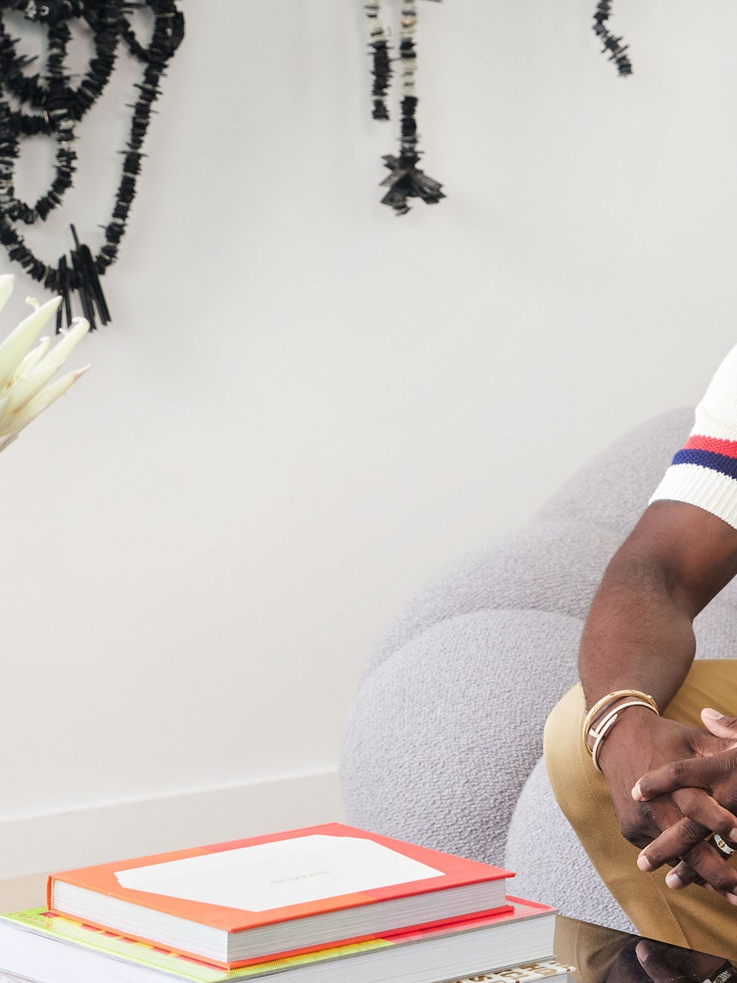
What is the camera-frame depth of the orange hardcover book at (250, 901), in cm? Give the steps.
Edge pixels: (50, 907), (507, 872)
Real size across the view ≈ 23.8 cm
Apparent size = sqrt((507 - 50)^2 + (907 - 872)^2) = 458 px
Focal length ≈ 2690 px
Distance from the camera = focal length * real size / apparent size = 2690 * 23.8 / 458 = 139.8 cm
